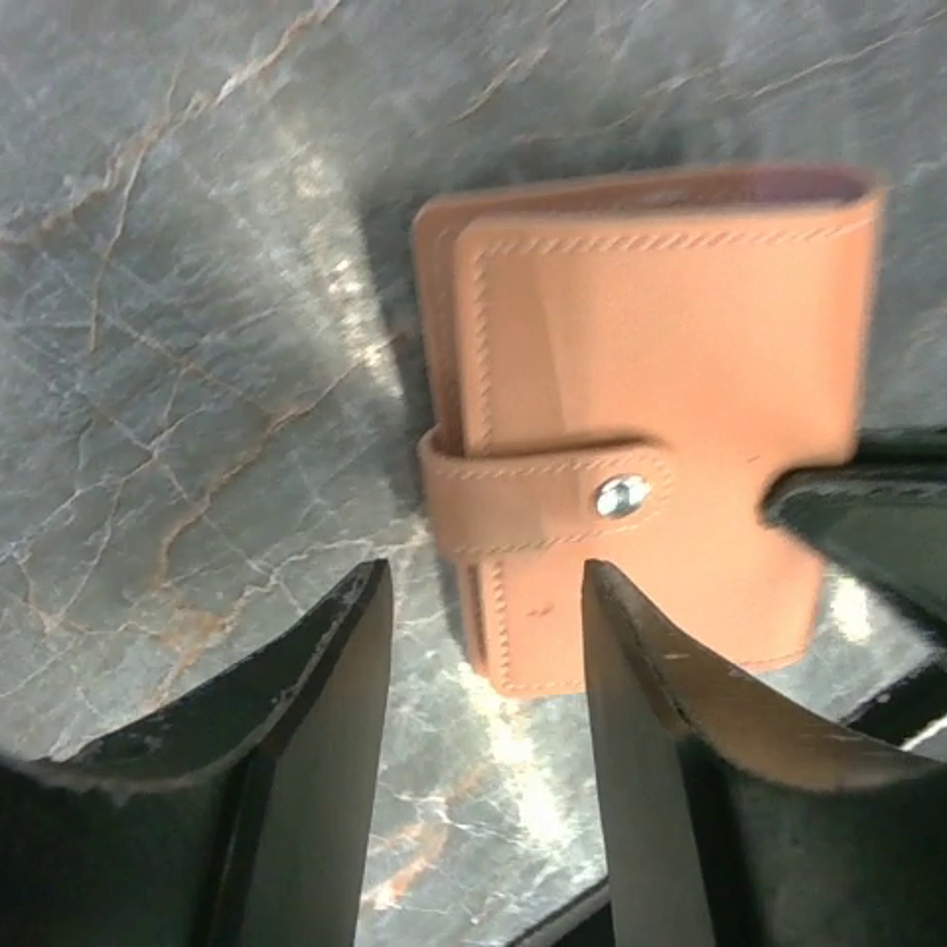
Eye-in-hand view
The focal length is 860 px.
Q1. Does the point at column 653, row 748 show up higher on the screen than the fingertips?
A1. no

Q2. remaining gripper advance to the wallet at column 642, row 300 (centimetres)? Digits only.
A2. 2.7

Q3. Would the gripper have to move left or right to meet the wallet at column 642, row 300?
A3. right

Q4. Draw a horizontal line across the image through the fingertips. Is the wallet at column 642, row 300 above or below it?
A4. above

